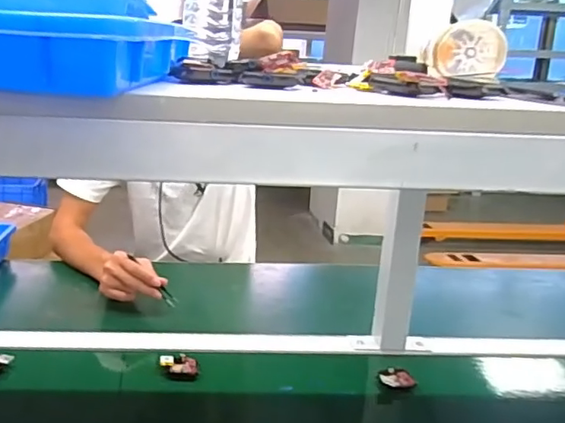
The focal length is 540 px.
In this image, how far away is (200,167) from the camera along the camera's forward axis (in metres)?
0.34

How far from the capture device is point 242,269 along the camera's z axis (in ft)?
3.84

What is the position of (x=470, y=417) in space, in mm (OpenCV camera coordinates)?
(257, 288, 865)

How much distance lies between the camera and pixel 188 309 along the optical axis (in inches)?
46.79

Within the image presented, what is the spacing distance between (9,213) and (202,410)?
1.61 metres

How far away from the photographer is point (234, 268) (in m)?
1.18

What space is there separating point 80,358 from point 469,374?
0.56 metres

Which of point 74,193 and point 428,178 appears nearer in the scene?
point 428,178

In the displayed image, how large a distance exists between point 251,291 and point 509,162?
32.87 inches

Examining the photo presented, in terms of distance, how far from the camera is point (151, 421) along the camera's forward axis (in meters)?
1.20

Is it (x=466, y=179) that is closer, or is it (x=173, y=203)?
(x=466, y=179)

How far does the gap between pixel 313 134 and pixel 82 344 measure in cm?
60.7

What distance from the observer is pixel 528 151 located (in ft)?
1.23

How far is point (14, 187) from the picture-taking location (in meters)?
2.56

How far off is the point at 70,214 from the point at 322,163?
2.748ft

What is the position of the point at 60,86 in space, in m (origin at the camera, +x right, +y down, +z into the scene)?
(-0.121, -0.068, 0.275)

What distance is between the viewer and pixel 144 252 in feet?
3.82

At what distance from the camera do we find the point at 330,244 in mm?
2818

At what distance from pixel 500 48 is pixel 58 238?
2.732 ft

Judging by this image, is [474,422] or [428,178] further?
[474,422]

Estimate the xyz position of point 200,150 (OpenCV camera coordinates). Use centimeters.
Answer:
(-5.3, -3.9, 33.9)

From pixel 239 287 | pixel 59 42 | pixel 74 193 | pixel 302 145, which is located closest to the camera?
pixel 59 42

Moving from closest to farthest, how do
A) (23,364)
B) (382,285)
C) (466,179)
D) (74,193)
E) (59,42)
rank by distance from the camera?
(59,42), (466,179), (23,364), (382,285), (74,193)
